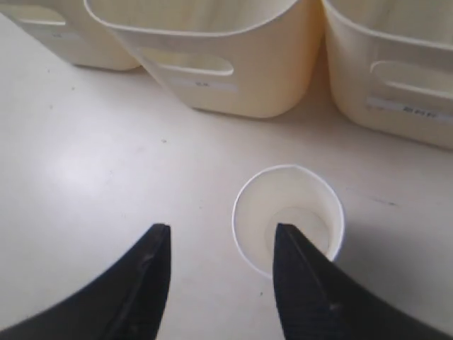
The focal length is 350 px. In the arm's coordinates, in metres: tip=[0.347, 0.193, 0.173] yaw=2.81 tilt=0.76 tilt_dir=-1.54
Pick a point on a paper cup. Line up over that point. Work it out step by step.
Paper cup: pixel (285, 194)
Going straight down, the gripper lands at: (291, 268)
Offset right in the image ≈ 0.000 m
Offset up in the image ≈ 0.058 m
Image right, in the arm's axes = (cos(yaw), sin(yaw)) = (cos(2.81), sin(2.81)) = (-0.946, 0.326)
Image up, in the arm's axes = (-sin(yaw), cos(yaw)) = (-0.326, -0.946)
Move = offset right × image right + offset up × image up = 0.000 × (-0.946, 0.326) + 0.058 × (-0.326, -0.946) = (-0.019, -0.055) m
New position = tip + move = (0.347, 0.193) + (-0.019, -0.055) = (0.328, 0.138) m
Length of the move = √((-0.019)² + (-0.055)²) = 0.058 m
Lined up before moving (within 0.02 m)? 0.058 ≥ 0.02, so no
